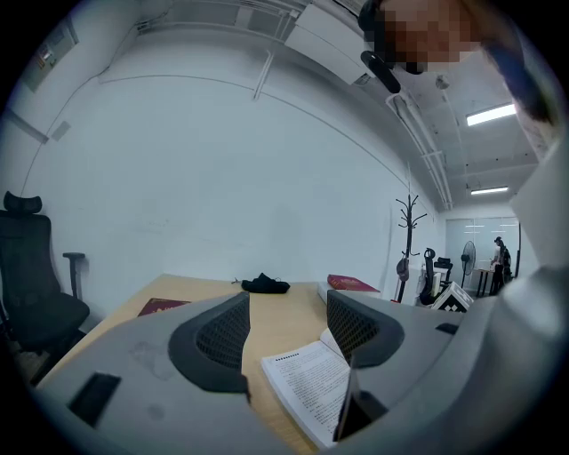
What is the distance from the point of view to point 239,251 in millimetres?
724

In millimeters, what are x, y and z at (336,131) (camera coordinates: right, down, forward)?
(470, -919, 1084)

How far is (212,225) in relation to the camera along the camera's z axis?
0.664 metres

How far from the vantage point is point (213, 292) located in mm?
517

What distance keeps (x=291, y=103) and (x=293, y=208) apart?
0.909 m

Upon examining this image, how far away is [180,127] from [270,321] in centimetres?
109.9

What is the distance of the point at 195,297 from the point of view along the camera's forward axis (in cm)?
43.6

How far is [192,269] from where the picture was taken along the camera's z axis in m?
0.611

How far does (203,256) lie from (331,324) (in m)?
0.739

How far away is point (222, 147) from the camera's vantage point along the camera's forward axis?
684 mm

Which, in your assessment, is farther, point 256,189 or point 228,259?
point 256,189

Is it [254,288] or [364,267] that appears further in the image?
[364,267]

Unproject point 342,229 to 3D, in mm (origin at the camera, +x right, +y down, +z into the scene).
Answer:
(455, 23, 1058)

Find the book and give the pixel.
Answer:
(307, 382)

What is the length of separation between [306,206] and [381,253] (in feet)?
3.723

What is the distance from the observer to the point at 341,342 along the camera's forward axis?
0.067 meters

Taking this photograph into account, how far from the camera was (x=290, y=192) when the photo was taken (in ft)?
2.829

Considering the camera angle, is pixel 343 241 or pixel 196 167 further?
pixel 343 241
